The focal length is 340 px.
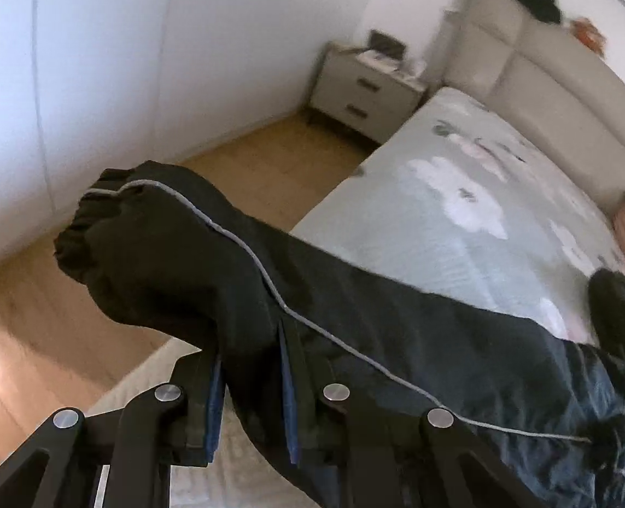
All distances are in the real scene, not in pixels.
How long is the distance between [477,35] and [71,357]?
179.6cm

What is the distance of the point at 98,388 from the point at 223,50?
0.94 metres

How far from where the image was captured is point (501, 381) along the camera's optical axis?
0.23 meters

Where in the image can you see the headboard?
[552,83]

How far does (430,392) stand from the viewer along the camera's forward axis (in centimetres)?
19.8

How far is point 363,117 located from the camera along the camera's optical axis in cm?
138.3

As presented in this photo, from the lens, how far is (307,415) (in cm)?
7.0

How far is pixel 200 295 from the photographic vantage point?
0.10 metres

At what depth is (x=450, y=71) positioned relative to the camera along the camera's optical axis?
1.25 metres

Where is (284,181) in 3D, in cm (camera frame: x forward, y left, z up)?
(114.5, 9.4, 25.1)

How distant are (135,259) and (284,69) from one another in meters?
1.27

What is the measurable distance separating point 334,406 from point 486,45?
5.279 feet

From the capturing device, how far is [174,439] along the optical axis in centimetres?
6.1

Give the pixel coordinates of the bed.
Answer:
[453, 215]

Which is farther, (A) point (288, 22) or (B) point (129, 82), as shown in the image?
(A) point (288, 22)

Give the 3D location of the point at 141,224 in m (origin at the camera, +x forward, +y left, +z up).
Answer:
(0.096, 0.054, 0.009)

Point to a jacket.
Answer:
[399, 319]

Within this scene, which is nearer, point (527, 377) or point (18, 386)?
point (527, 377)

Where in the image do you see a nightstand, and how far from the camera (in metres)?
(364, 95), 1.326 metres

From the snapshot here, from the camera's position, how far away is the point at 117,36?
0.53 metres

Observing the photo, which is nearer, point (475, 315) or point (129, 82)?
point (475, 315)
